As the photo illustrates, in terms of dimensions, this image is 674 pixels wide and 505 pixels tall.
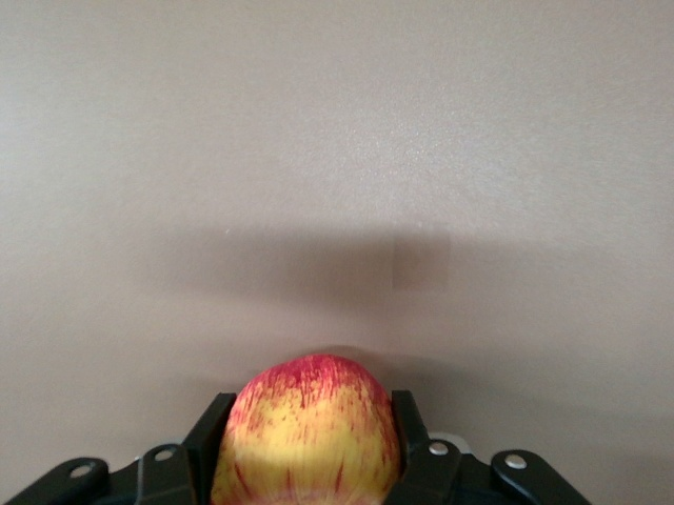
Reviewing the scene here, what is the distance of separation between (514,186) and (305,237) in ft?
0.28

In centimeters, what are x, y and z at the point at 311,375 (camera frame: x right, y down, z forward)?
(-1.0, 4.0, 13.9)

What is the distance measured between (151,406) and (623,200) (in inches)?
8.76

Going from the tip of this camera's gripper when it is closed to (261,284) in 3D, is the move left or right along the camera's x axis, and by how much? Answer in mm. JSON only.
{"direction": "left", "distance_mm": 24}

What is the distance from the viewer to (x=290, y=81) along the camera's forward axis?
168mm

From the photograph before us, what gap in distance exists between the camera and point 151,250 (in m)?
0.18

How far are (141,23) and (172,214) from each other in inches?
3.21

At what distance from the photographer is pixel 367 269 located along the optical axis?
172mm

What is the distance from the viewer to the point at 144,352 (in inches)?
7.41

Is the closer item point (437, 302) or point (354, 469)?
point (354, 469)

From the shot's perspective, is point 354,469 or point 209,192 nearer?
point 354,469

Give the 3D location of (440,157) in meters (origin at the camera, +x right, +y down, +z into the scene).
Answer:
(0.040, -0.040, 0.164)

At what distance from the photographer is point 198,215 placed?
7.03 inches

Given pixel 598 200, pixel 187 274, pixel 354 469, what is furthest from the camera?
pixel 187 274

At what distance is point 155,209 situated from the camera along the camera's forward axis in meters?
0.18

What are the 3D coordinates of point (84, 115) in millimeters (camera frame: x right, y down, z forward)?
(-114, -63, 180)

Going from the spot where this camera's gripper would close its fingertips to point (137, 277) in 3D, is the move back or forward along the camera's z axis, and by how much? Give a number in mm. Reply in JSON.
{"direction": "forward", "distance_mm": 20}

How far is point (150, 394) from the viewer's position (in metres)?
0.19

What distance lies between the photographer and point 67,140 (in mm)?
182

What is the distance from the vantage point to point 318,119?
16.8 centimetres

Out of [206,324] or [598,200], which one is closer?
[598,200]

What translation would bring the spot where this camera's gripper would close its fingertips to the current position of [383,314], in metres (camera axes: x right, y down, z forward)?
(0.029, -0.038, 0.009)

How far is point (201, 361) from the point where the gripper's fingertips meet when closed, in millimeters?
59

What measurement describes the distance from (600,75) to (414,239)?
0.307 feet

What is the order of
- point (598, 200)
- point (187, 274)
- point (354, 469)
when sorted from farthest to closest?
1. point (187, 274)
2. point (598, 200)
3. point (354, 469)

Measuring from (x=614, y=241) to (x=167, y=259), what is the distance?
0.19m

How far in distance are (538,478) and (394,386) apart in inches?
3.24
